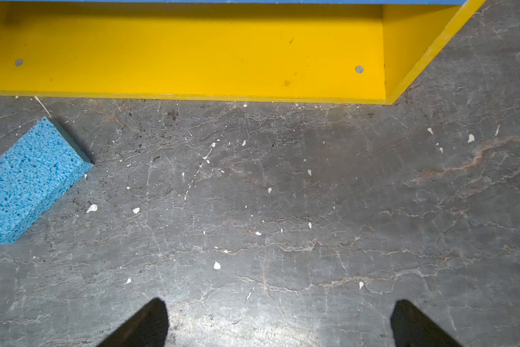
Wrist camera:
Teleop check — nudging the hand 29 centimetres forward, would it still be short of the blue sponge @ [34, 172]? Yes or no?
no
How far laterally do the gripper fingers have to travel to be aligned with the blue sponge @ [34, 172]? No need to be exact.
Estimate: 28 centimetres to the left.
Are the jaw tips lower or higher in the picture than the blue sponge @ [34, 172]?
In the picture, the jaw tips appear lower than the blue sponge @ [34, 172].
